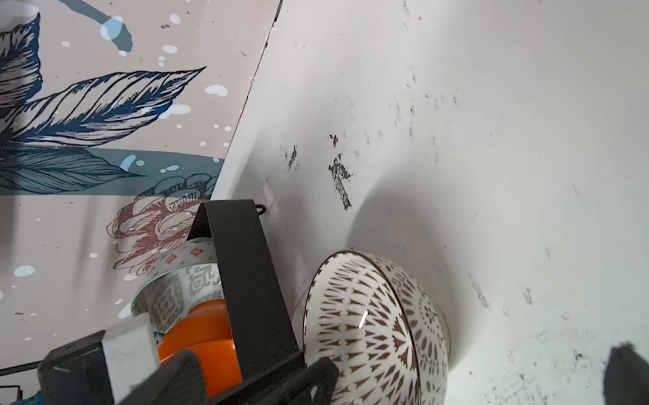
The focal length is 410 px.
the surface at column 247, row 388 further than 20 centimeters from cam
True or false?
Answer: True.
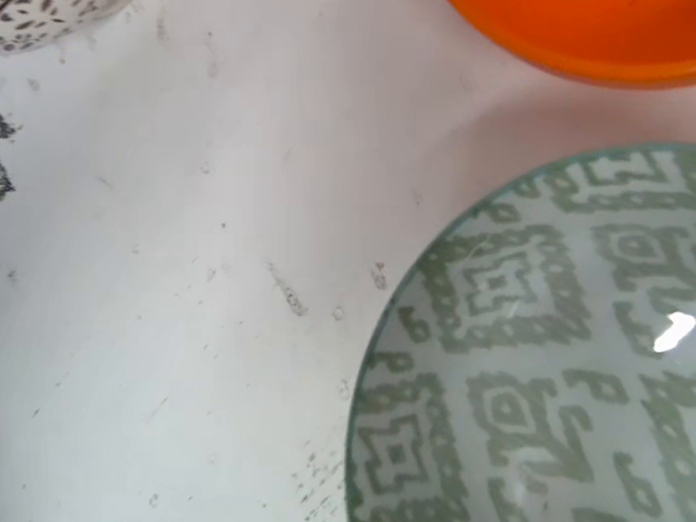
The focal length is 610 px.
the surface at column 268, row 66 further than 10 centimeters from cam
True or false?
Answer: True.
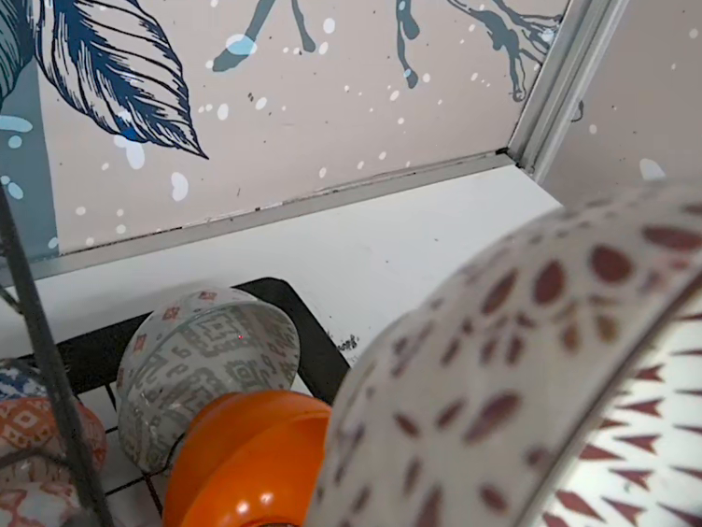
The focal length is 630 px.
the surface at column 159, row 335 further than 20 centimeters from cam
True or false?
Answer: True.
